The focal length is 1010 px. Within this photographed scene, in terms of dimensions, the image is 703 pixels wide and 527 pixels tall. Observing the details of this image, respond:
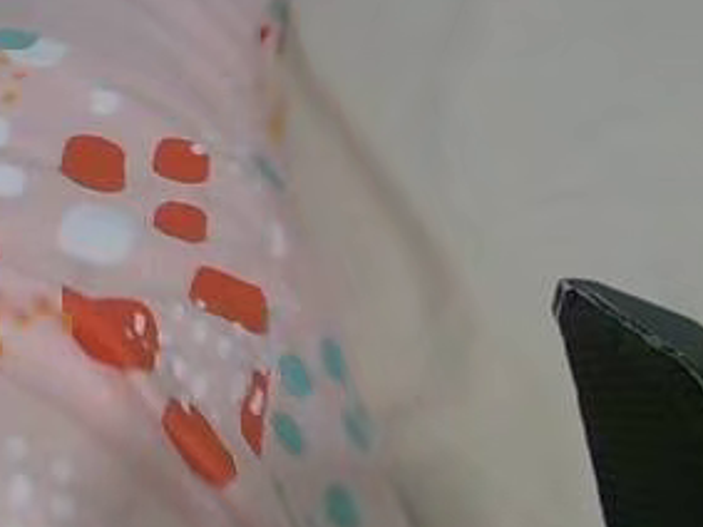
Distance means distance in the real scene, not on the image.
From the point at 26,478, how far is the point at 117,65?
0.20 meters

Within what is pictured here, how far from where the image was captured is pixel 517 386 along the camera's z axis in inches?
19.01

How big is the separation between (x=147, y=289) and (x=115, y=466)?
0.06m

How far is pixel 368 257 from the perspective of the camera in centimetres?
52.5

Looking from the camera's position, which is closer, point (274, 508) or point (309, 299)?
point (274, 508)

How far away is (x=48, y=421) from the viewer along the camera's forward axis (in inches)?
8.86

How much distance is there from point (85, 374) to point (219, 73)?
0.696ft

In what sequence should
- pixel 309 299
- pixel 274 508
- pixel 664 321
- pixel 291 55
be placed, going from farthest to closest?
1. pixel 291 55
2. pixel 309 299
3. pixel 274 508
4. pixel 664 321

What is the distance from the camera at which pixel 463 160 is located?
1.781 ft

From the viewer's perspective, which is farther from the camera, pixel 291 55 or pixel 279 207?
pixel 291 55

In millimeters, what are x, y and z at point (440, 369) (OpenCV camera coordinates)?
(40, 49, 493)

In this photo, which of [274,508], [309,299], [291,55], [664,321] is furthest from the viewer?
[291,55]

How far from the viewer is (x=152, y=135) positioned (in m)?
0.34

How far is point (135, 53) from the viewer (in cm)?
38.5

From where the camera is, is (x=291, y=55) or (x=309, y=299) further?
(x=291, y=55)

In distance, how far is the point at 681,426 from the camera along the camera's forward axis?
0.310 ft

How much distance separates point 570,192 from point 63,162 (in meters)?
0.30

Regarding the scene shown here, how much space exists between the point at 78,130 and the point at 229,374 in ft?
0.36

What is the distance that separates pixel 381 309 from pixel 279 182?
0.477ft

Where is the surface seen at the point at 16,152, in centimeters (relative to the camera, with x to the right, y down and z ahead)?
(-10.4, -3.4, 30.2)

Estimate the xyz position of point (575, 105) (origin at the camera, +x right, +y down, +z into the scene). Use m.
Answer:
(0.118, -0.086, 0.564)

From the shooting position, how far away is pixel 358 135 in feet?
1.83

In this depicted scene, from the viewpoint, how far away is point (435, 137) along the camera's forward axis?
0.55 meters
